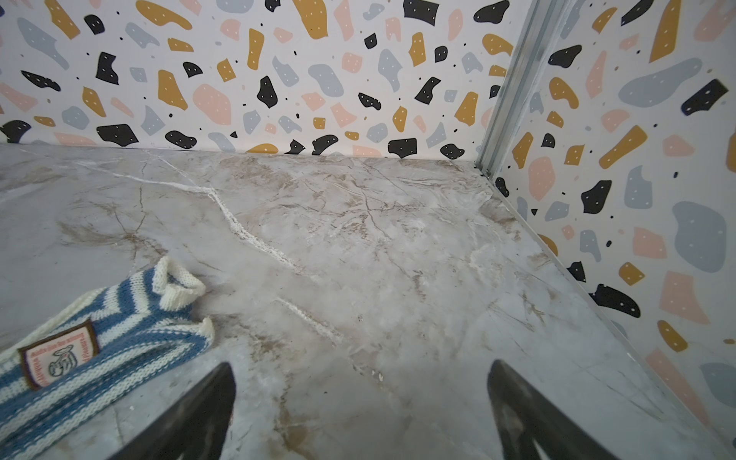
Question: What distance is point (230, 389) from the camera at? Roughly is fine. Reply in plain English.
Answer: I'd say 0.09m.

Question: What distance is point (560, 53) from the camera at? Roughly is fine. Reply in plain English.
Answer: I'd say 0.38m.

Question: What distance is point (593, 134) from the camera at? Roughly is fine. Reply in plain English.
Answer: I'd say 0.33m.

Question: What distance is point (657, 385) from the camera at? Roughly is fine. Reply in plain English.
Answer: I'd say 0.20m.

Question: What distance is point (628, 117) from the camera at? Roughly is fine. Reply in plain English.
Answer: I'd say 0.29m.

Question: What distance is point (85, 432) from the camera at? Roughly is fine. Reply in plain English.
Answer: I'd say 0.15m.

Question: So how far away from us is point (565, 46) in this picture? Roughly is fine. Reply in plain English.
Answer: Around 0.37m.

